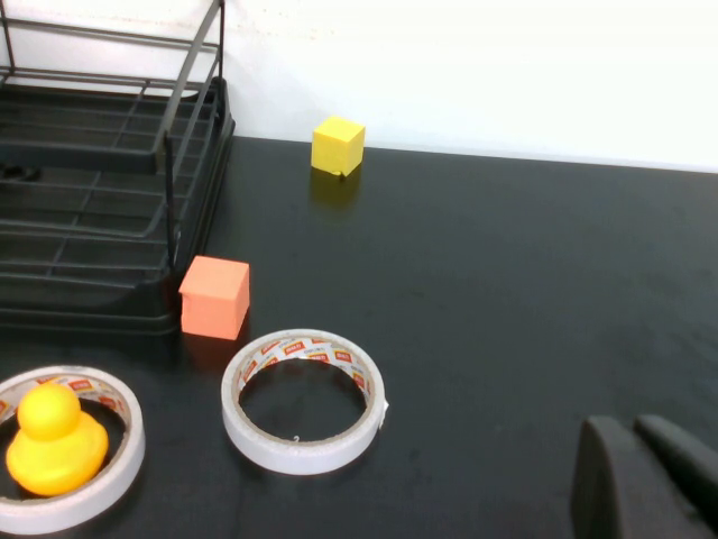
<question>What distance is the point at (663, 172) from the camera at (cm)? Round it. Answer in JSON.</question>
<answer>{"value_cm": 66}</answer>
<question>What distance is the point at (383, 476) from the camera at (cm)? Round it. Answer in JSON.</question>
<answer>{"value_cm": 37}</answer>
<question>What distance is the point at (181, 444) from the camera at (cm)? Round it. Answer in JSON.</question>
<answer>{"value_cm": 38}</answer>
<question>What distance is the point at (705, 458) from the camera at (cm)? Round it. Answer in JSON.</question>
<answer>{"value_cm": 10}</answer>
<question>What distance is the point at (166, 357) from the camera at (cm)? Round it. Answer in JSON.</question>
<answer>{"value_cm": 42}</answer>
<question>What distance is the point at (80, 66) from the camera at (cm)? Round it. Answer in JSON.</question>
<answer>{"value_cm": 64}</answer>
